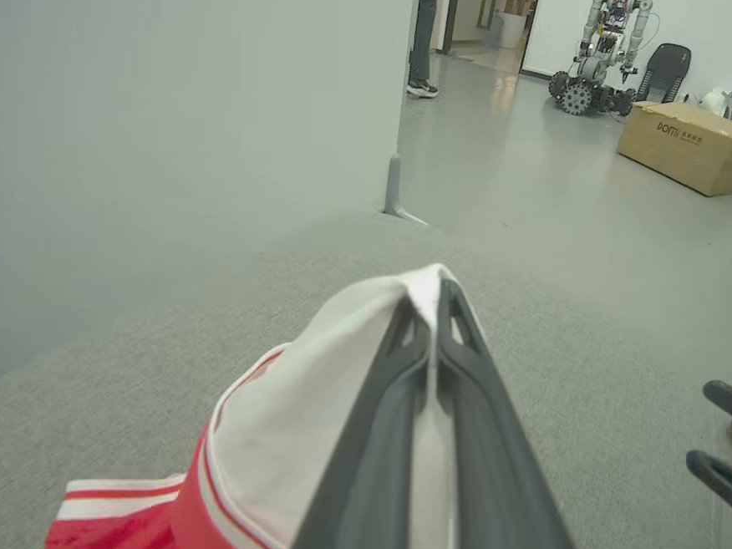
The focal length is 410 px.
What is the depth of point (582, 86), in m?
2.851
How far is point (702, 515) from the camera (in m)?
0.295
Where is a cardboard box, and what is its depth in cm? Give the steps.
Pixel: (690, 143)
Edge pixels: (679, 183), (712, 113)
Span in the image = √((712 - 679)² + (183 - 113)²) = 77 px
Actual span ≈ 39.3 cm
Distance from the camera = focal length × actual span / span in the image = 410 × 39.3 / 77 = 209.3 cm
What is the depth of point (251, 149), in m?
0.731
